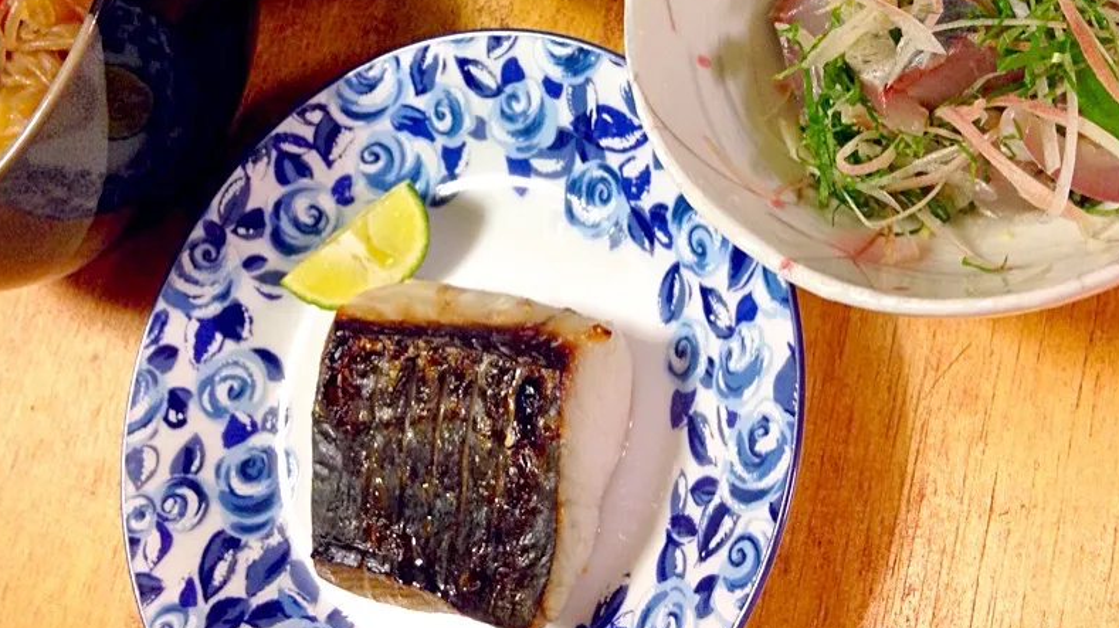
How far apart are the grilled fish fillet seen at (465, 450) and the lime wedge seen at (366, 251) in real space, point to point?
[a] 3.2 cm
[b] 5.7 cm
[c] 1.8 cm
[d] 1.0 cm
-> [b]
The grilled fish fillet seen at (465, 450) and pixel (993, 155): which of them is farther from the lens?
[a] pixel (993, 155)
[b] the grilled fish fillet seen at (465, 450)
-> [b]
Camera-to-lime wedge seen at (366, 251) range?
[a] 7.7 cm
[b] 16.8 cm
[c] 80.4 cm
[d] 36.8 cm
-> [d]
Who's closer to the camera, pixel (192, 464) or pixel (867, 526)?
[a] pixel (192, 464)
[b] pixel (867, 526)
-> [b]
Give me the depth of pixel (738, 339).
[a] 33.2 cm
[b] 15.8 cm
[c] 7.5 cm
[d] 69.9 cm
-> [a]
